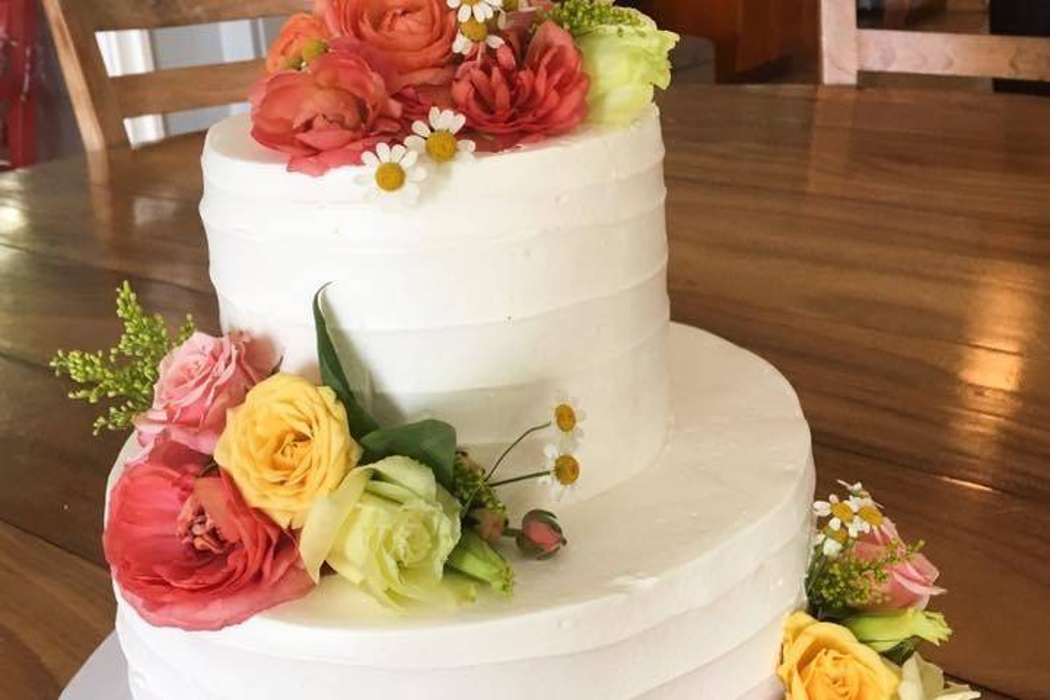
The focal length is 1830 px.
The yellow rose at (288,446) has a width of 2 in.
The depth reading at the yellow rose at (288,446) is 24 in.
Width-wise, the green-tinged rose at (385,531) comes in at 2 in.
